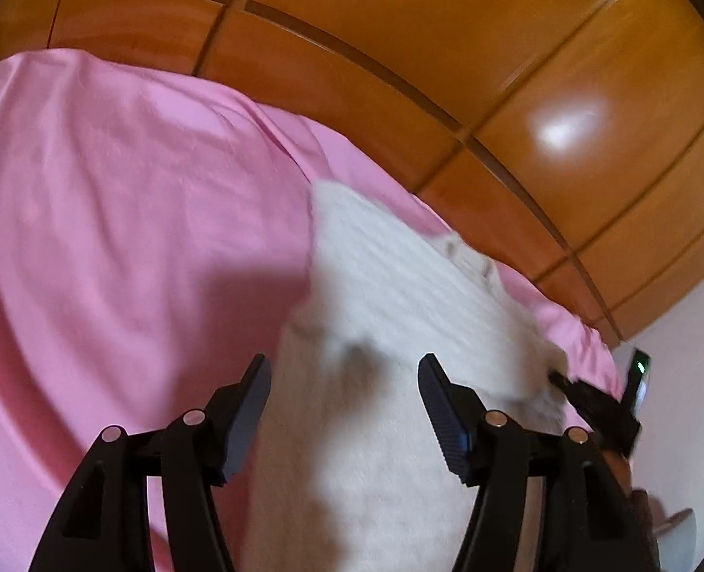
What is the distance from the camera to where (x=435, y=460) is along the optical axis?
186mm

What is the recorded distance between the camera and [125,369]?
11.7cm

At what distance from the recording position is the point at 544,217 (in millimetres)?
479

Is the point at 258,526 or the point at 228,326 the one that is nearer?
the point at 258,526

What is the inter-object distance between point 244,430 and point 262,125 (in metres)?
0.325

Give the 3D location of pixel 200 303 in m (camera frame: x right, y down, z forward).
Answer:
(-0.092, 0.011, 0.166)

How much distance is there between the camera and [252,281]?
19.7cm

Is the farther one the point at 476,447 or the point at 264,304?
the point at 264,304

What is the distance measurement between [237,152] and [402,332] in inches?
8.83

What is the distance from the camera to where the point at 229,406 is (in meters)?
0.079

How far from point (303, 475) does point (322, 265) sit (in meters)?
0.141

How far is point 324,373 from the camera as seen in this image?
0.183m

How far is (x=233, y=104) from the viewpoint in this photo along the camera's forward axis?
294 mm

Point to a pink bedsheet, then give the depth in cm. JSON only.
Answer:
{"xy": [98, 214], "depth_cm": 14.2}

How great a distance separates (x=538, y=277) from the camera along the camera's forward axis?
1.975ft

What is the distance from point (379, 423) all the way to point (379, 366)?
0.041m

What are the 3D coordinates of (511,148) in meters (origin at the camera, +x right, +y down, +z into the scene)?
(0.255, -0.217, 0.391)

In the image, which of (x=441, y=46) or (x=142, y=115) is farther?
(x=441, y=46)

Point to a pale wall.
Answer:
(684, 330)
